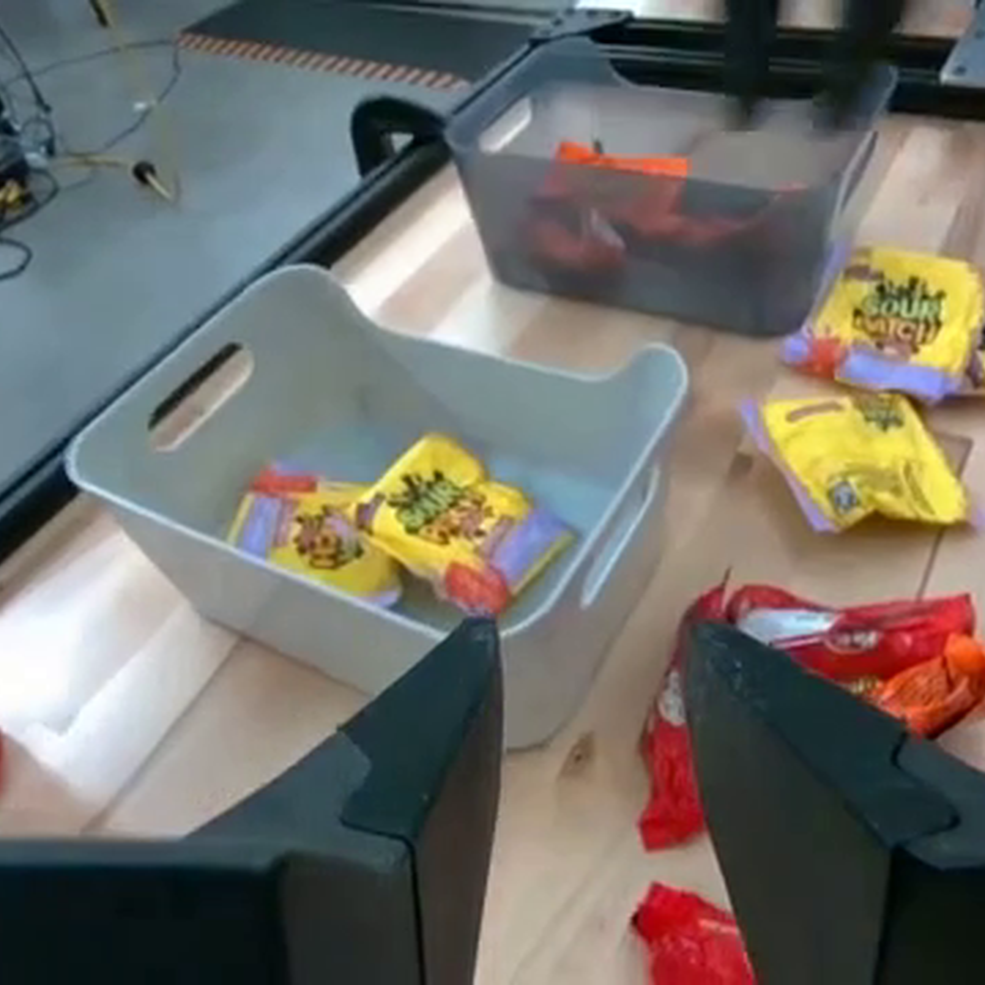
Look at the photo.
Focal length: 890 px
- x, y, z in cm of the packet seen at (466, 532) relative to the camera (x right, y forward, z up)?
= (-1.8, 33.9, -1.2)
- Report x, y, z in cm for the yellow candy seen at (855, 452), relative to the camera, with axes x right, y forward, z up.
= (13.3, 34.5, 1.9)
